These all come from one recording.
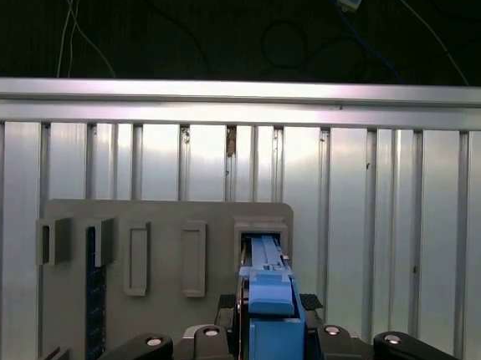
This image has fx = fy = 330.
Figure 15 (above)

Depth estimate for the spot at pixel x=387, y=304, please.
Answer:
11.0 in
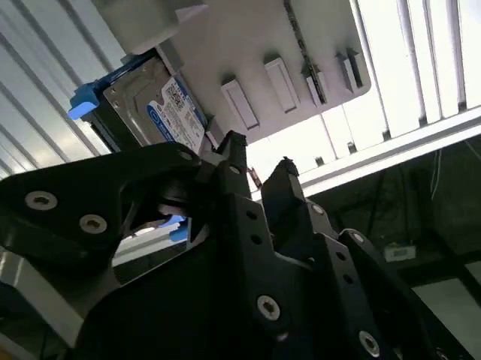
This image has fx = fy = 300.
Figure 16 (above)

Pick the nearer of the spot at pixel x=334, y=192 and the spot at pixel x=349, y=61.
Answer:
the spot at pixel x=349, y=61
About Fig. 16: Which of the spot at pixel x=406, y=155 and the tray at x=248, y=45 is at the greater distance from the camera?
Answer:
the spot at pixel x=406, y=155
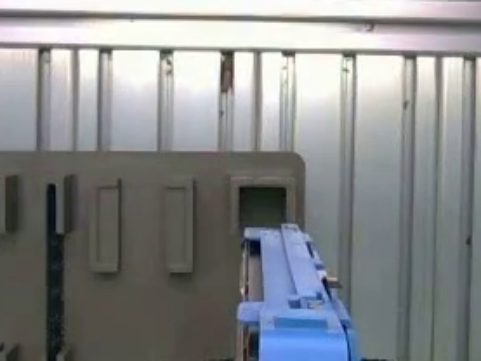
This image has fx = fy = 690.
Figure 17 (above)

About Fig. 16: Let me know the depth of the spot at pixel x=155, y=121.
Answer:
8.0 in
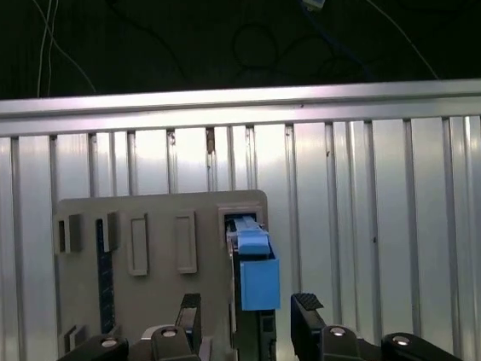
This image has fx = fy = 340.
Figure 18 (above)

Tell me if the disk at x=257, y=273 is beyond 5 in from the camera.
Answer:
yes
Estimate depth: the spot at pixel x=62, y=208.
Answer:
12.8 in
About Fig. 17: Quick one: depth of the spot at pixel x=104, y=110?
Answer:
17.7 in
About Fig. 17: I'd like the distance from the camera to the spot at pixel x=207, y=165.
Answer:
17.4 in
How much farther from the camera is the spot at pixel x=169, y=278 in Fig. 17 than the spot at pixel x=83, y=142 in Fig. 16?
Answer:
3.8 in
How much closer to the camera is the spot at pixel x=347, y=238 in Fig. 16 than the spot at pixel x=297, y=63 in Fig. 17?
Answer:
13.1 in
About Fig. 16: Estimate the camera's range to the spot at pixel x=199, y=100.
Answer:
12.2 in
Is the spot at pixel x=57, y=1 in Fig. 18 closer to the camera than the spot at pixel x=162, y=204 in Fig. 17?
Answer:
no
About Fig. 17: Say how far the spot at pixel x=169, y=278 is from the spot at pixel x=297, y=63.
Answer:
6.4 in
